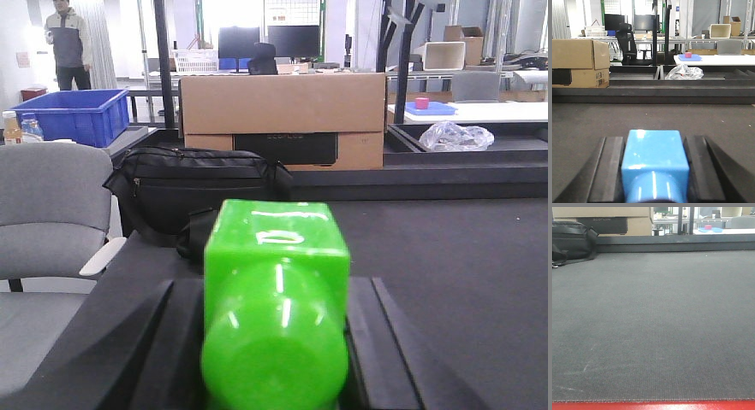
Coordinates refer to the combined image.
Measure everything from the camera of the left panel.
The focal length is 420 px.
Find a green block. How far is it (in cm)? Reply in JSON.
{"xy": [276, 350], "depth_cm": 7.5}
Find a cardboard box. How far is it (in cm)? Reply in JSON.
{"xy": [282, 106], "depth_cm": 92.6}
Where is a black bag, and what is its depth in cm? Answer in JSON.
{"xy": [193, 192], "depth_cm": 80.7}
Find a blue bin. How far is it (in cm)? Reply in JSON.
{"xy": [73, 115], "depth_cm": 148.5}
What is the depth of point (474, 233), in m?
0.800
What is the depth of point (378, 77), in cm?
92.2
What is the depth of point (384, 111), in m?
0.937
